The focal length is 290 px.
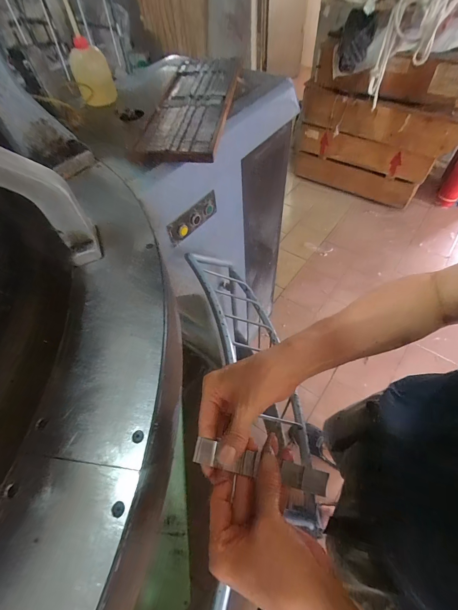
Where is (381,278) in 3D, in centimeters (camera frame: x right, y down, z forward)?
(99.5, -17.0, 188.0)

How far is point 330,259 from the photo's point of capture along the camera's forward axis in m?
2.03

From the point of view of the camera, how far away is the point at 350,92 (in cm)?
187.8

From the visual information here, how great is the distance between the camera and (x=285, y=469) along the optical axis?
0.29 m

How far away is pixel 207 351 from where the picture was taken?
1386 millimetres

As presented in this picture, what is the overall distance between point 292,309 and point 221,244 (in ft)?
3.08

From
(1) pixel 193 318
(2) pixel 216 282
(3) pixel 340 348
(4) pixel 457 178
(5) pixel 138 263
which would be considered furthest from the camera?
(4) pixel 457 178

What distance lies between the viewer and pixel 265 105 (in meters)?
0.74

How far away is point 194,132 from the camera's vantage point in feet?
1.88

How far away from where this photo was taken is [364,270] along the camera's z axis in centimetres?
195.8

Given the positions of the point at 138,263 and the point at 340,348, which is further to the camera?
the point at 138,263

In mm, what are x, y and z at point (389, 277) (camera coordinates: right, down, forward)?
(1041, -180, 1874)

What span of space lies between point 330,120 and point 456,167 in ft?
3.32

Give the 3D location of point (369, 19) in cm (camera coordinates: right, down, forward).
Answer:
(74.9, -152.0, 153.3)

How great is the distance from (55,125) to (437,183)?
104.13 inches

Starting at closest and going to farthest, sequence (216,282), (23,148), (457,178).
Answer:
(23,148)
(216,282)
(457,178)

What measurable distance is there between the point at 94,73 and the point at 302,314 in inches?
58.19

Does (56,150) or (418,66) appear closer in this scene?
(56,150)

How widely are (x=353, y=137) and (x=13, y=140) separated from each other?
2156 mm

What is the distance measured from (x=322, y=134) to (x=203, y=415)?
238.3cm

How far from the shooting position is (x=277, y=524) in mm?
237

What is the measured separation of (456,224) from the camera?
2168 mm

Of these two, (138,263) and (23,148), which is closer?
(138,263)
